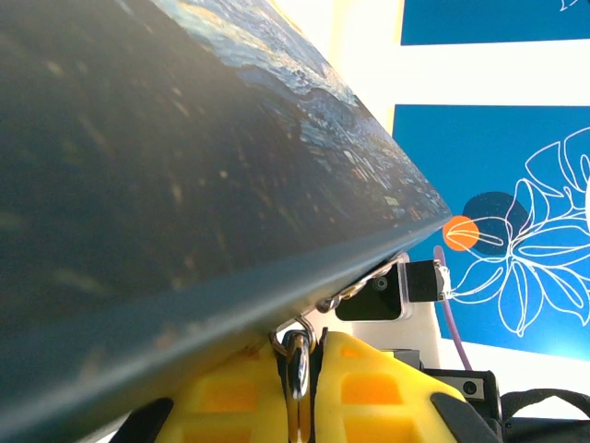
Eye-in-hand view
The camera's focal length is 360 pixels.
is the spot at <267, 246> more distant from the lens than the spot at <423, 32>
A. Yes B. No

B

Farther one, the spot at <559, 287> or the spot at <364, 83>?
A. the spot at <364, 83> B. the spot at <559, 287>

A

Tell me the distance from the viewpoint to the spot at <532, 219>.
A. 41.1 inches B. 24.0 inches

B

